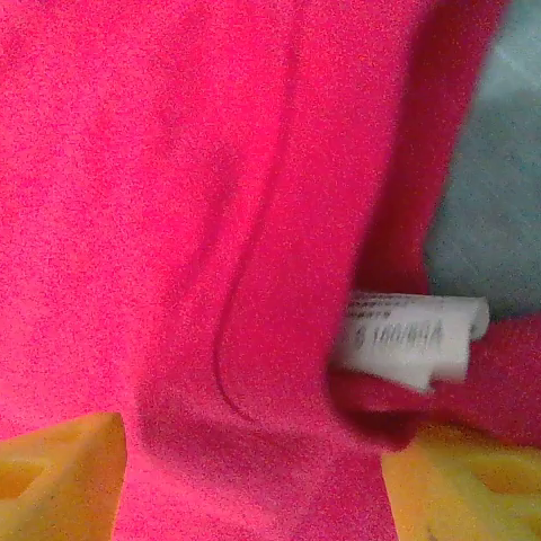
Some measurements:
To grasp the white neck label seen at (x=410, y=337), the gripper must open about 20 mm.
